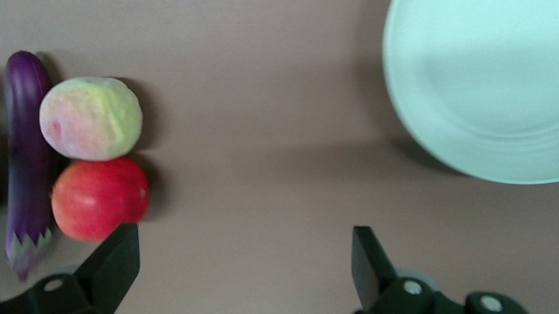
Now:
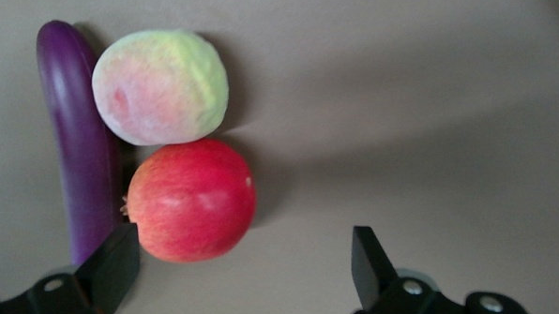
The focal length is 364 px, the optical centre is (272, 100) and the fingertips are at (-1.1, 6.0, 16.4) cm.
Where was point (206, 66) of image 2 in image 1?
[121, 113]
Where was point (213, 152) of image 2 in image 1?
[119, 169]
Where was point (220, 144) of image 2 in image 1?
[128, 163]
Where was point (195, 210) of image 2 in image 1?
[96, 209]
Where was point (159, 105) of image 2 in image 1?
[82, 137]
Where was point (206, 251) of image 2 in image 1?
[100, 236]
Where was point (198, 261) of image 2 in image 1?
[93, 241]
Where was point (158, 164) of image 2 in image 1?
[77, 174]
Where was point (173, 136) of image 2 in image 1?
[91, 157]
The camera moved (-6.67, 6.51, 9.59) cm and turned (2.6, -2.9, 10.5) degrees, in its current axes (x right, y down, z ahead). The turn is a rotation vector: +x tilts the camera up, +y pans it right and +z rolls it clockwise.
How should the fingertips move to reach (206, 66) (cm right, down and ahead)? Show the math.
Same point in image 1: (121, 113)
Lens distortion: small
Without the rotation = (121, 113) rotated by (-2.6, 2.9, -10.5) degrees = (148, 154)
Disparity in y = 154 - 66 = 88 px
Pixels from centre = 154 - 100 = 54 px
Depth = (focal length · move down - pixels from centre · move ahead) / disparity = (364 · 6.51 - 54 · 9.59) / 88 = (2369.64 - 517.86) / 88 = 1851.78 / 88 = 21.0 cm
Right of the camera = (x - centre x) · depth / focal length = (206 - 272) · 21.0 / 364 = -3.8 cm
Down from the camera = (y - centre y) · depth / focal length = (66 - 100) · 21.0 / 364 = -2.0 cm
Offset = (right, down, depth) - fingertips = (-3.8, -2.0, 21.0) - (-1.1, 6.0, 16.4) = (-2.7, -8.0, 4.6) cm
Between the fingers? no
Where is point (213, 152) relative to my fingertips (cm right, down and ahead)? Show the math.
Same point in image 1: (119, 169)
Lens distortion: small
Without the rotation = (119, 169) rotated by (-2.6, 2.9, -10.5) degrees = (155, 210)
Disparity in x = 155 - 213 = -58 px
Pixels from centre = 155 - 272 = -117 px
Depth = (focal length · move right - pixels from centre · move ahead) / disparity = (364 · (-6.67) - (-117) · 9.59) / (-58) = (-2427.88 - (-1122.03)) / (-58) = -1305.85 / (-58) = 22.5 cm
Right of the camera = (x - centre x) · depth / focal length = (213 - 272) · 22.5 / 364 = -3.6 cm
Down from the camera = (y - centre y) · depth / focal length = (152 - 100) · 22.5 / 364 = 3.2 cm
Offset = (right, down, depth) - fingertips = (-3.6, 3.2, 22.5) - (-1.1, 6.0, 16.4) = (-2.5, -2.8, 6.1) cm
Between the fingers? no
